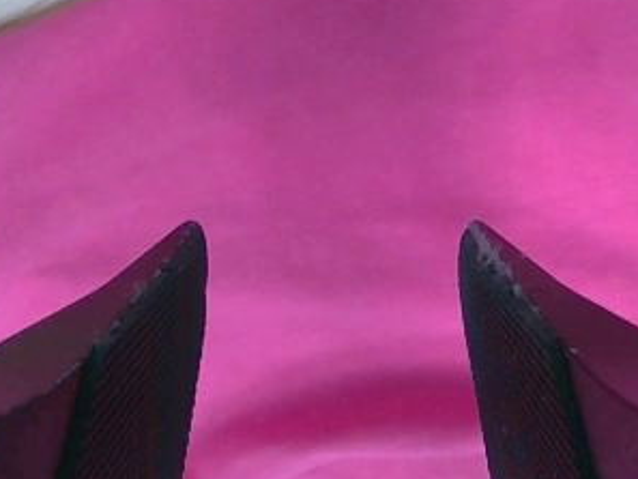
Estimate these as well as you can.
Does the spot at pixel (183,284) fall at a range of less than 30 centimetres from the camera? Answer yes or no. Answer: yes
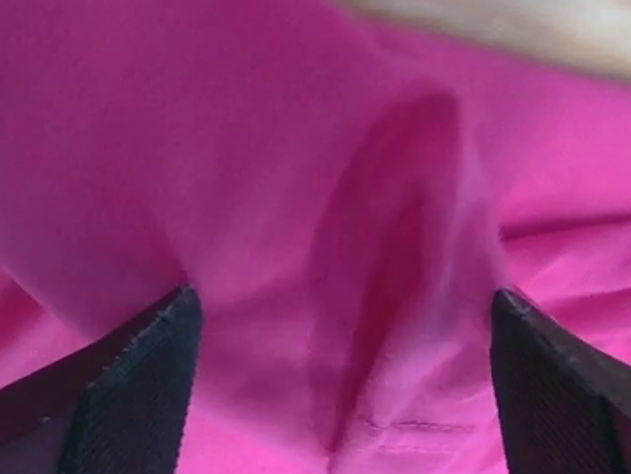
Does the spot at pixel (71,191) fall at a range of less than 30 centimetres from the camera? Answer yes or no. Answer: yes
